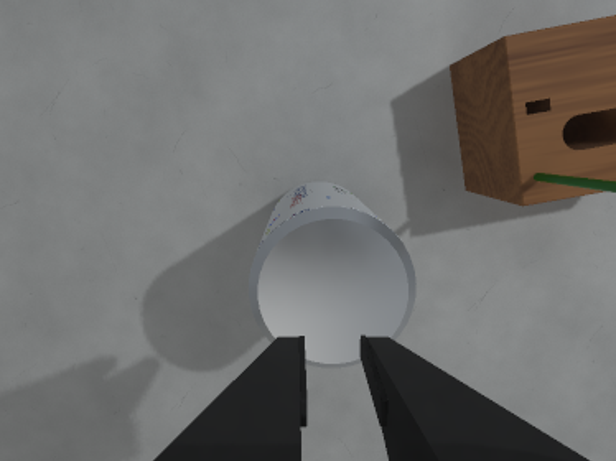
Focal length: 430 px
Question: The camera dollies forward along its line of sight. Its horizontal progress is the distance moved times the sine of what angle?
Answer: 11°

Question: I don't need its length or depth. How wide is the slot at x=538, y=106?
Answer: 6 mm

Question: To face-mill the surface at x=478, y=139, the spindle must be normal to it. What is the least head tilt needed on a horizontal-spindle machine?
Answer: 0°

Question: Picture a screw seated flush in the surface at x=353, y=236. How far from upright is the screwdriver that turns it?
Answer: 0°

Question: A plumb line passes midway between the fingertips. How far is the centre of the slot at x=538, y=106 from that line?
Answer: 127 mm

